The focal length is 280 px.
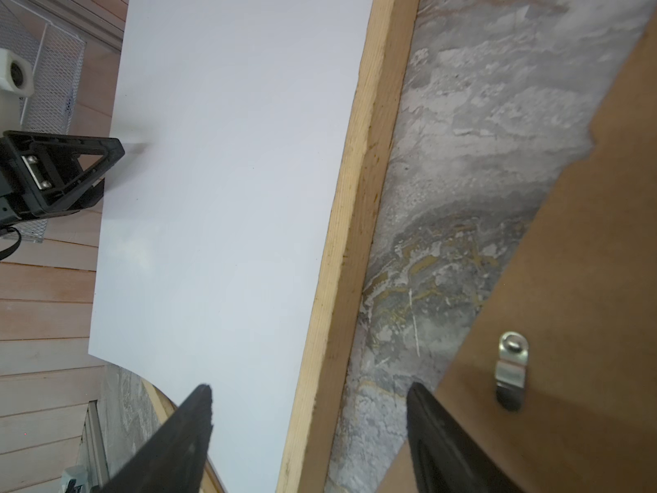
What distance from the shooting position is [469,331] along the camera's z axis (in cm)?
10.9

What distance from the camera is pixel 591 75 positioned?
9.8 centimetres

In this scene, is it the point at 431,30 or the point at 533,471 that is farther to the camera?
the point at 431,30

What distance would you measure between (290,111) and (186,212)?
130mm

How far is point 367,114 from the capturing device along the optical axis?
0.137 metres

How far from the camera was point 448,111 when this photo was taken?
129 mm

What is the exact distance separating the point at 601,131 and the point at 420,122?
6.5cm

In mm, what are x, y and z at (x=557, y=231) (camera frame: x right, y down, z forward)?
(74, -5, 96)

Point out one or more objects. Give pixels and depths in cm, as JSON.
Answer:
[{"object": "small metal clip", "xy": [511, 367], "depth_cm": 9.8}, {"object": "backing board", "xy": [615, 214], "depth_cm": 8.8}]

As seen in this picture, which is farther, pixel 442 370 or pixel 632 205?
pixel 442 370

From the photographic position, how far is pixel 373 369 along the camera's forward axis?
0.135 m

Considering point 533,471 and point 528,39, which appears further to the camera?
point 528,39

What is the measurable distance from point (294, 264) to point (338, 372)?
0.203 feet

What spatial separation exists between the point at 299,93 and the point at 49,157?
238 millimetres

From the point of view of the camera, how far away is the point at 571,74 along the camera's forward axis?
10.2 centimetres

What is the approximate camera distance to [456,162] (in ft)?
0.406

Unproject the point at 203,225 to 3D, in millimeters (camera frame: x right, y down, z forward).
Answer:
(-104, -17, 221)

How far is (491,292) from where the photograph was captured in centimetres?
10.8
